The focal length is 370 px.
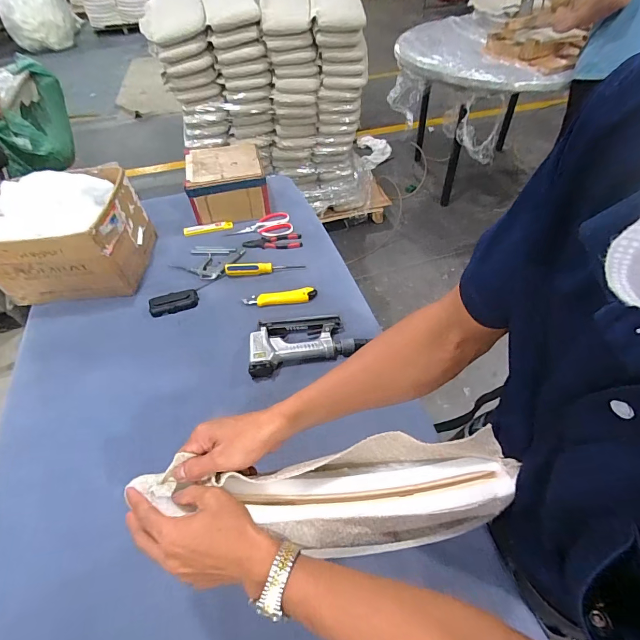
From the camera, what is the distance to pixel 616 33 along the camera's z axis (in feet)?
4.52

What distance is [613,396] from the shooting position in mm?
208

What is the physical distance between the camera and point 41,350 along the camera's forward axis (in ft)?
2.62

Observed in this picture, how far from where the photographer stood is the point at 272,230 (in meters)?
1.05

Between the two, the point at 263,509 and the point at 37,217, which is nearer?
the point at 263,509

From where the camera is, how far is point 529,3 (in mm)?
1697

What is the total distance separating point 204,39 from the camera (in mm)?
1512

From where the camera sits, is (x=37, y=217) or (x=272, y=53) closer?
(x=37, y=217)

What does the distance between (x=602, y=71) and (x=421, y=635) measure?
196.1 centimetres

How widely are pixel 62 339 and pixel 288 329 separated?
490mm

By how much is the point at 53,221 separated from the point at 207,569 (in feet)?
2.61

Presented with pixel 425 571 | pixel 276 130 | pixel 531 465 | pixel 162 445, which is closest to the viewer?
pixel 531 465

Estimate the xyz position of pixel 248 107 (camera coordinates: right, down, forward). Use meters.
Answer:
(-0.326, -0.964, 1.701)

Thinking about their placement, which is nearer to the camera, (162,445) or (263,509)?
(263,509)

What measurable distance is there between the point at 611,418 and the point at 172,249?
103.7 centimetres

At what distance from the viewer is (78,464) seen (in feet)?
2.17

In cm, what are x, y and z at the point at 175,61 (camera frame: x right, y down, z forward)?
(-58.9, -105.2, 152.3)

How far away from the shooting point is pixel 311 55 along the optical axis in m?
1.55

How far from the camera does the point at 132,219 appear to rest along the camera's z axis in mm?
906

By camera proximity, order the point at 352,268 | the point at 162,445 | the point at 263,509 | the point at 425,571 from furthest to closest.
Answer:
the point at 352,268 → the point at 162,445 → the point at 425,571 → the point at 263,509

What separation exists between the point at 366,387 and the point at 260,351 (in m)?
0.36

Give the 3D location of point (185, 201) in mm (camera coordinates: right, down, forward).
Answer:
(-406, -358, 1128)
